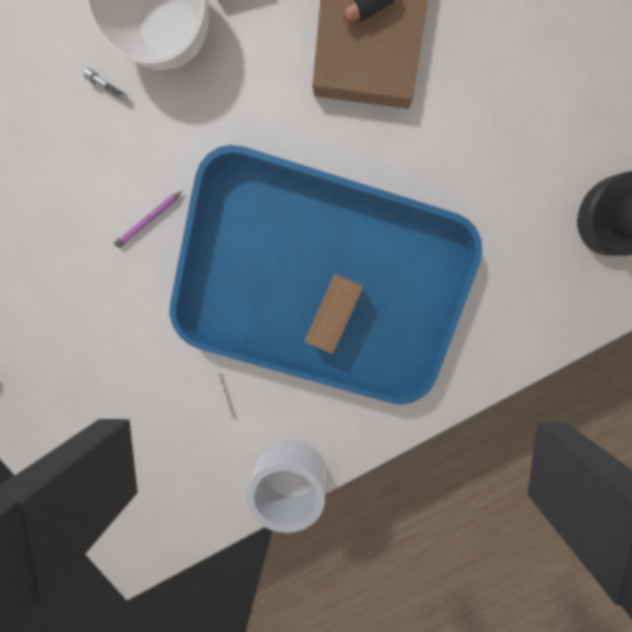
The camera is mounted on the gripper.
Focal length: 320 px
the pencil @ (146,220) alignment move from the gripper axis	left: 22 centimetres, then up: 9 centimetres
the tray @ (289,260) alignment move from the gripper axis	left: 6 centimetres, then up: 5 centimetres
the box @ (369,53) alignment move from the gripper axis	right: 3 centimetres, then up: 25 centimetres
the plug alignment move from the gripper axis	right: 3 centimetres, then up: 28 centimetres
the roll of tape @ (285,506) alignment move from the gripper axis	left: 7 centimetres, then down: 27 centimetres
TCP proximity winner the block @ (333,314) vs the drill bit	the block
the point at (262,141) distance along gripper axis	30 centimetres
